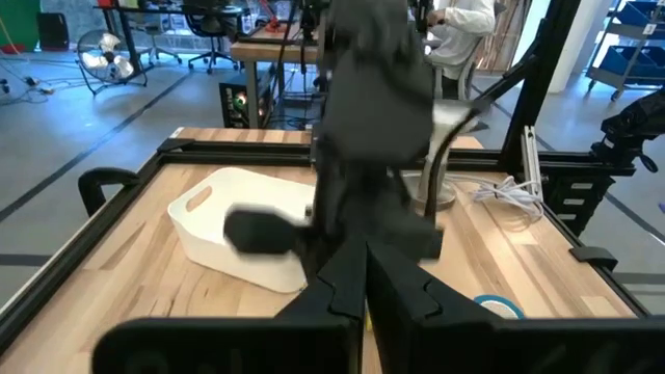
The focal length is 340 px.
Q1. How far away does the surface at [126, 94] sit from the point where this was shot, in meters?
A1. 3.598 m.

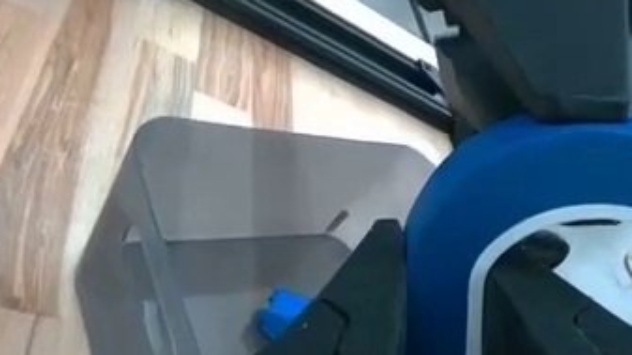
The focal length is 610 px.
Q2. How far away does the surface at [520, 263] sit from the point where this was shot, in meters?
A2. 0.083 m.

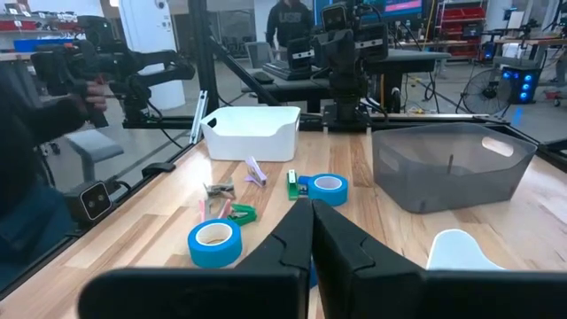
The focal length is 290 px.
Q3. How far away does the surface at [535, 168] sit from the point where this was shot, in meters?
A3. 0.509 m.

